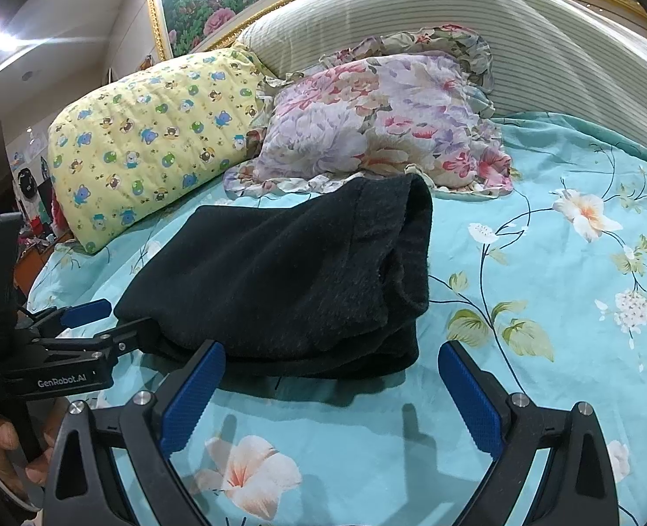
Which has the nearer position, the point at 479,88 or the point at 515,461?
the point at 515,461

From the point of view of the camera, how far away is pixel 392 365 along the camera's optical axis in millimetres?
145

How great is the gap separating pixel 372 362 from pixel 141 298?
187 millimetres

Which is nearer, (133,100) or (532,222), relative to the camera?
(532,222)

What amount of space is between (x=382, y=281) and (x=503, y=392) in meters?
0.073

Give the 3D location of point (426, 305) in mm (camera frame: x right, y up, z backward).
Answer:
(49, -20, -120)

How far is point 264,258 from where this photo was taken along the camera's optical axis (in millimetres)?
162

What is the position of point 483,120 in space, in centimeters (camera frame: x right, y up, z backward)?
(23.6, 21.4, -30.7)

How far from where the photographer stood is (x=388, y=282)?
124 millimetres

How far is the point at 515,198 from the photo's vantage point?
26.0 cm

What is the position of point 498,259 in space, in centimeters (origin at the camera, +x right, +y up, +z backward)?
(15.4, 0.4, -20.1)

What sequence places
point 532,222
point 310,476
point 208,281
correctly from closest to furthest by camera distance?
point 310,476, point 208,281, point 532,222

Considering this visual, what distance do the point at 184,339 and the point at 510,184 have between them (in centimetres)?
39.5

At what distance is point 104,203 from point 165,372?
0.346m

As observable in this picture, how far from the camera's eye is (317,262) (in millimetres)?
151

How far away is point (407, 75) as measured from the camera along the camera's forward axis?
30.6 centimetres

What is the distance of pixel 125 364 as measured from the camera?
0.199 m

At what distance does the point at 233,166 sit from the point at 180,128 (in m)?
0.138

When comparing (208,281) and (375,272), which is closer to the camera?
(375,272)

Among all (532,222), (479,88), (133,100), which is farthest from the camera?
(133,100)

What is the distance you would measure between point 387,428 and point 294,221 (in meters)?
0.137

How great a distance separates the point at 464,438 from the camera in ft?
0.358

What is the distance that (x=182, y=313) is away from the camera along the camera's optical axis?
0.171 metres
